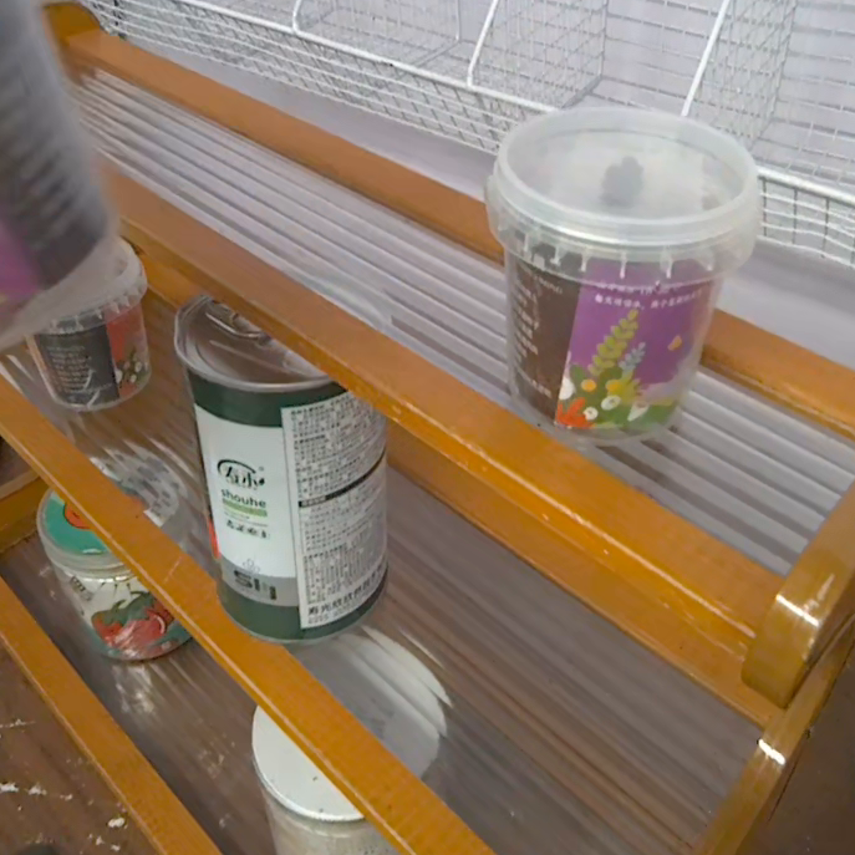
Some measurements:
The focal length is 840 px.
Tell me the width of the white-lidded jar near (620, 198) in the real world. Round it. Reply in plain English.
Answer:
The white-lidded jar near (620, 198): about 6 centimeters.
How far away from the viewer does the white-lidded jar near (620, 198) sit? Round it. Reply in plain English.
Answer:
Estimated at 20 centimeters.
